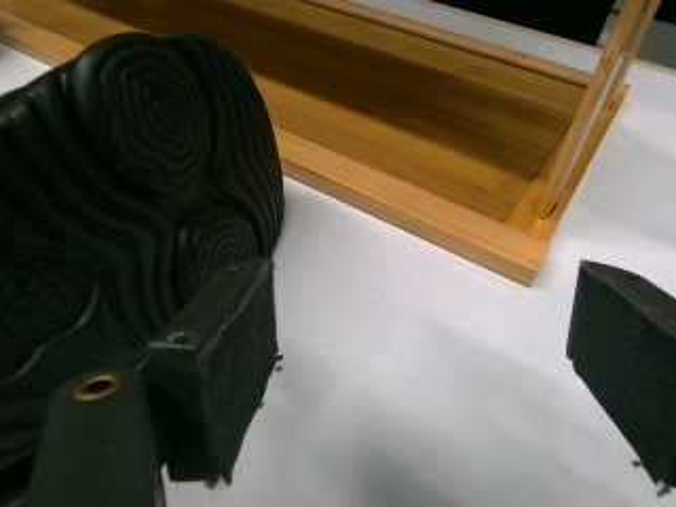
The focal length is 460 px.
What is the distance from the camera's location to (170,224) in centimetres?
13.7

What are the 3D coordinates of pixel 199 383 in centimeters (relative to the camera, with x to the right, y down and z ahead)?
(-1.9, 1.8, 6.6)

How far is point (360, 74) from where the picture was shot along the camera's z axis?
30.5cm

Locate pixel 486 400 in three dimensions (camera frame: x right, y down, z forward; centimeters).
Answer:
(4.9, 4.8, 14.5)

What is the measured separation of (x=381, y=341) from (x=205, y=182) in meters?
0.079

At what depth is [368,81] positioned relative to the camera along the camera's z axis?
0.980ft

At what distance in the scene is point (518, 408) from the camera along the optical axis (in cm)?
14.3

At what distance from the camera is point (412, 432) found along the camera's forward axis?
0.138 metres

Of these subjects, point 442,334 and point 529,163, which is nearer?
point 442,334

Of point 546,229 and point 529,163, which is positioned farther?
point 529,163

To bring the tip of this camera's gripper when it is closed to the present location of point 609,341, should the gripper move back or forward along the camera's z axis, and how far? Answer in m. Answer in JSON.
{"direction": "back", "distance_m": 0.027}

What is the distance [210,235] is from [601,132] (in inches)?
9.19

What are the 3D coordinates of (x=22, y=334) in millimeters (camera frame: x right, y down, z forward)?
(-72, 19, 111)

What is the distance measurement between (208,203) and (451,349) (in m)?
0.095

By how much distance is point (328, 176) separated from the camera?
0.702 ft

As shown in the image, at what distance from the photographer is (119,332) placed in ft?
0.428

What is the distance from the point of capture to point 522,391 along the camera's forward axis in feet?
0.484

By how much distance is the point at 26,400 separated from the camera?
4.50 inches

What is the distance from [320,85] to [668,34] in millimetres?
1842

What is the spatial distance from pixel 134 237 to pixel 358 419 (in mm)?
83

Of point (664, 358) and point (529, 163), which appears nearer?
point (664, 358)

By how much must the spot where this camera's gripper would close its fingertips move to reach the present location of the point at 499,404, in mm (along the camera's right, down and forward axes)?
(34, 42, 33)

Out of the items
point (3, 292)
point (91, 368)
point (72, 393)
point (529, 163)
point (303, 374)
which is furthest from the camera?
point (529, 163)

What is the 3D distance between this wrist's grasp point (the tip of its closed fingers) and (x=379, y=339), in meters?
0.056

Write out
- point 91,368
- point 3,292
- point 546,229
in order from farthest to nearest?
1. point 546,229
2. point 91,368
3. point 3,292

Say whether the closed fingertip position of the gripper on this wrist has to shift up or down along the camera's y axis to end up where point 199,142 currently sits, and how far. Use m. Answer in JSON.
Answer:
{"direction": "up", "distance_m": 0.040}

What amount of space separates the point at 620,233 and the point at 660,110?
15.9 cm
